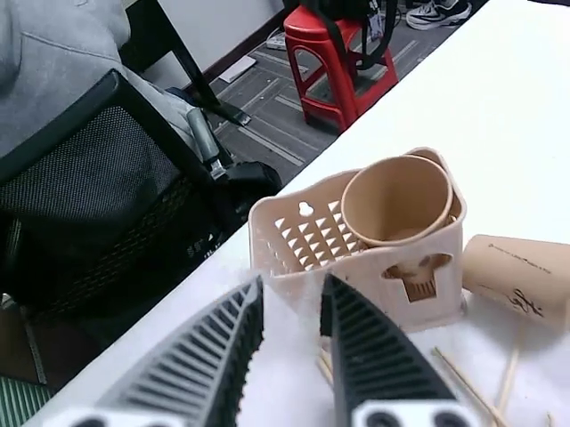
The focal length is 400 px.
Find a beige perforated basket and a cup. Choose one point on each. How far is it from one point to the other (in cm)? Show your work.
Beige perforated basket: at (301, 240), depth: about 35.6 cm
Cup: at (521, 273), depth: about 29.8 cm
Difference in the image plane: about 15.8 cm
Depth difference = 35.6 - 29.8 = 5.8 cm
Distance = sqrt(difference in the image plane^2 + depth difference^2) = sqrt(15.8^2 + 5.8^2) = 16.8 cm
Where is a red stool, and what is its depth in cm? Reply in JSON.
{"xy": [305, 31], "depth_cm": 117.5}
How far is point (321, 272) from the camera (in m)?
0.274
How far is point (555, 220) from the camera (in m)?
0.356
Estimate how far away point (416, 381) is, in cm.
8.5
